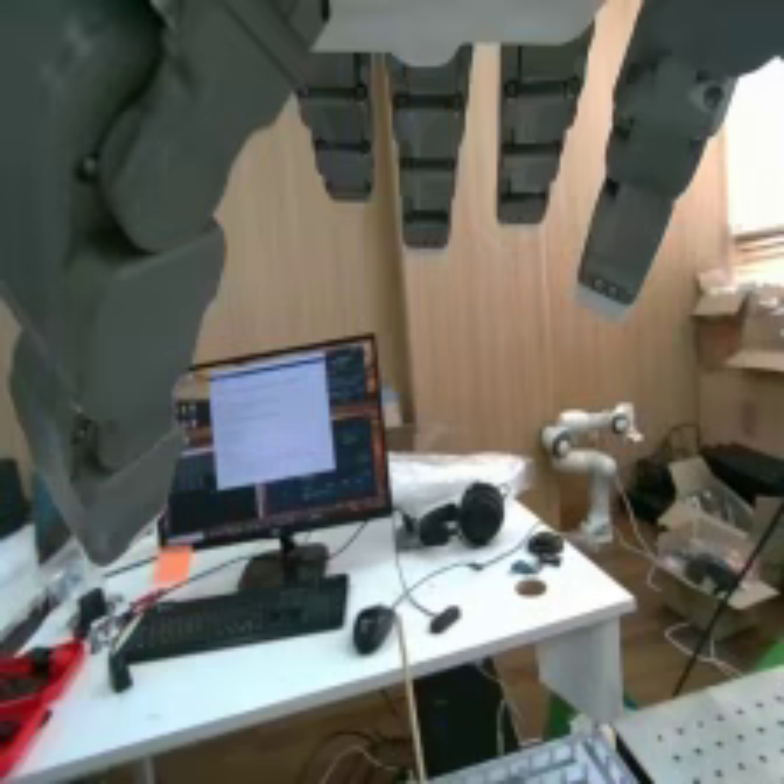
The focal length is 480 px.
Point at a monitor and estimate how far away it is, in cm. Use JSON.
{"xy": [281, 446], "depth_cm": 109.7}
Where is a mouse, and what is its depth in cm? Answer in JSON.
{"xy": [372, 624], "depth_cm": 82.6}
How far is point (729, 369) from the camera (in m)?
2.800
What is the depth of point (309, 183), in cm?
268.7
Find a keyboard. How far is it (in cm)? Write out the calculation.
Position in the image: (166, 631)
Edge pixels: (132, 636), (346, 600)
Size in the image = sqrt((346 - 132)^2 + (636 - 600)^2) = 217 px
Real size ≈ 42.9 cm
Distance from the camera = focal length * real size / size in the image = 480 * 42.9 / 217 = 94.9 cm
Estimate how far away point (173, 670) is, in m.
0.850
